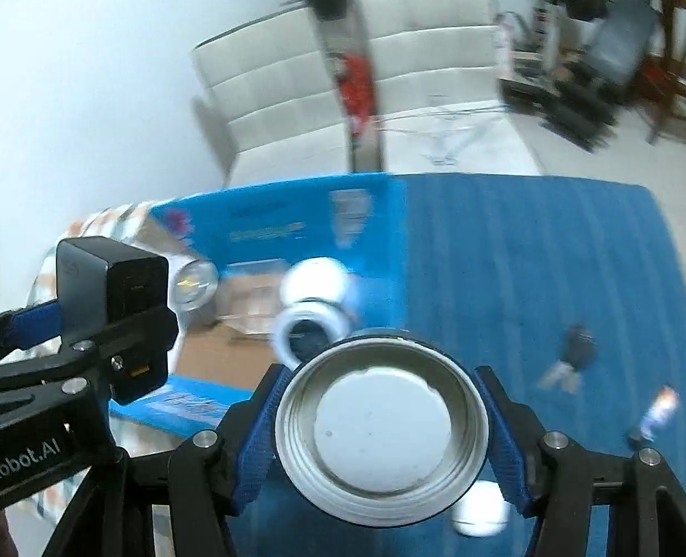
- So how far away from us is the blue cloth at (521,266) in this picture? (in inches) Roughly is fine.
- 14in.
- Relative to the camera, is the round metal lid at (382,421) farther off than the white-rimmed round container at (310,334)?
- No.
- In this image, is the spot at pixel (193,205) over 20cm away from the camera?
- Yes.
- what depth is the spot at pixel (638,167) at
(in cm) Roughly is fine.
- 113cm.
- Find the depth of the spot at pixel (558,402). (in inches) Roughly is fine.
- 11in.
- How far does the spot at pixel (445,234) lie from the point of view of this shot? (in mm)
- 392mm.
